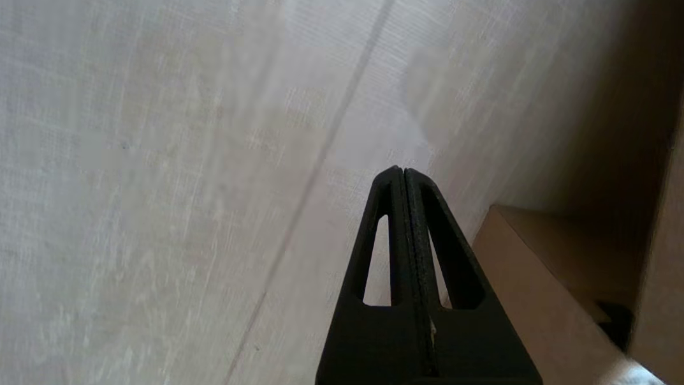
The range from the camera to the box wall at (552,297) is 18.5 cm.
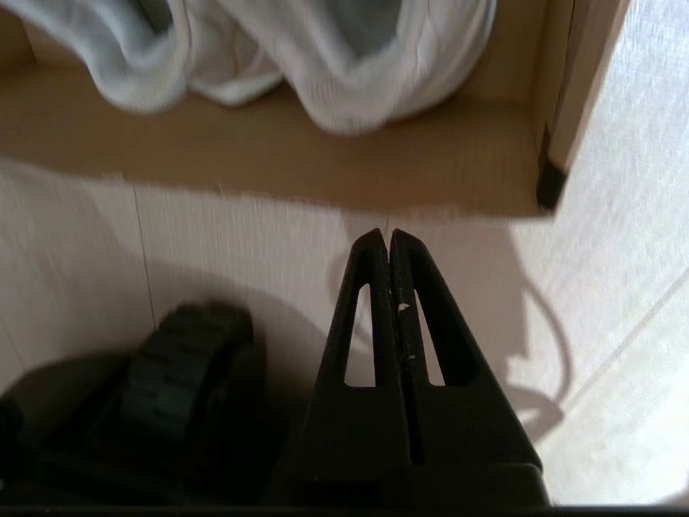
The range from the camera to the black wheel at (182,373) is 33.8 cm.
